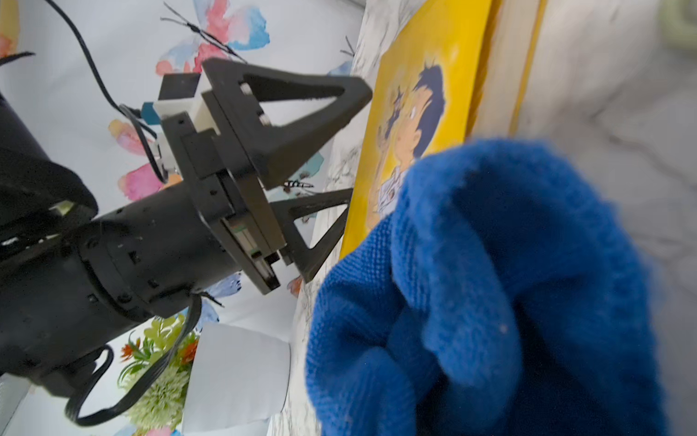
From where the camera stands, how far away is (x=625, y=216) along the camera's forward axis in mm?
72

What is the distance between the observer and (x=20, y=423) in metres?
0.480

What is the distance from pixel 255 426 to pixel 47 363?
53.5 cm

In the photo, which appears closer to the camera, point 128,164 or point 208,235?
point 208,235

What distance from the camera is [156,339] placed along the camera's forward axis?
406mm

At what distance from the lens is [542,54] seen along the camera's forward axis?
0.359 ft

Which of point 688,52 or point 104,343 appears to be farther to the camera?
point 104,343

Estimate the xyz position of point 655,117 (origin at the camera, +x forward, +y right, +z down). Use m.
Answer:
(0.071, 0.076, -0.023)

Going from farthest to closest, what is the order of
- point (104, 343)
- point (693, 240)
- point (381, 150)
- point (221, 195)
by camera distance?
point (381, 150), point (104, 343), point (221, 195), point (693, 240)

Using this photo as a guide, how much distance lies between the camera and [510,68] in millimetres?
123

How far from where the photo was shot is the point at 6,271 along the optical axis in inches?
4.83

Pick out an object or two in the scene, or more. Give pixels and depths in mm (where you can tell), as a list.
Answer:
- bunched blue cloth [505, 321]
- book [438, 56]: 158 mm

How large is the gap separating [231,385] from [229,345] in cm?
4.5

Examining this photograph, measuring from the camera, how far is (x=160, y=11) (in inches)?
16.76

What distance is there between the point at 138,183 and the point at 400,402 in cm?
50.4

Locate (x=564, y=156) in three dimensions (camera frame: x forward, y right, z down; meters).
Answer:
(0.092, 0.068, -0.018)

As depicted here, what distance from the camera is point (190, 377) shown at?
36.6 centimetres

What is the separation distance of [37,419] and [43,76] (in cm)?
45.3
